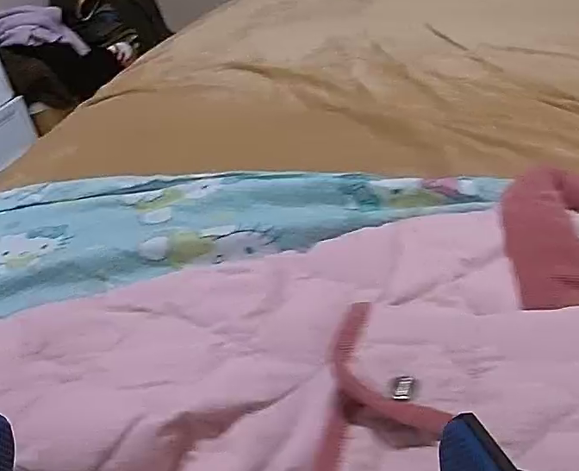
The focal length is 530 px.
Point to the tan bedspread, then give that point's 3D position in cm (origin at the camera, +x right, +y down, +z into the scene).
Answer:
[447, 85], at (21.0, -19.6, 65.6)

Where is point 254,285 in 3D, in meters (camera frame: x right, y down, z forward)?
(-0.024, 0.034, 0.364)

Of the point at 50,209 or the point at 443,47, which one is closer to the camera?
the point at 50,209

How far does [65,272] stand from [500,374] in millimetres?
389

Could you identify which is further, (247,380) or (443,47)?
(443,47)

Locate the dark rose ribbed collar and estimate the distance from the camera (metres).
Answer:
[549, 248], 0.325 metres

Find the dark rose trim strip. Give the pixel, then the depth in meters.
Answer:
(347, 396), 0.269 meters

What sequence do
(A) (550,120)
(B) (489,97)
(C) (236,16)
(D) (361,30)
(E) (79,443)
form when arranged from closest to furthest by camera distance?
(E) (79,443), (A) (550,120), (B) (489,97), (D) (361,30), (C) (236,16)

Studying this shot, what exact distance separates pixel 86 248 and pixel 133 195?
8.8cm

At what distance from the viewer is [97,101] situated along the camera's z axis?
0.90 meters

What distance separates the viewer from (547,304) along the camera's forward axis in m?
0.30

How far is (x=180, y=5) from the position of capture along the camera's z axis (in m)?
2.87

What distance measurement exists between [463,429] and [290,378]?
0.20 meters

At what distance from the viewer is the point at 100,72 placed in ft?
5.33

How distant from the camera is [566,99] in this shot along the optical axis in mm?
576

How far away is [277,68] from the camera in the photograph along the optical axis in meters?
0.82

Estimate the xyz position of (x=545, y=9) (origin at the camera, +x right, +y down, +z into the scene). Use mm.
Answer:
(533, -462, 923)

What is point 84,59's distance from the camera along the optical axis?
1.59 m

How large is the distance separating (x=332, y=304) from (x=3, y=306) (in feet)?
1.04

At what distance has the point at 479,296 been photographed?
1.064ft
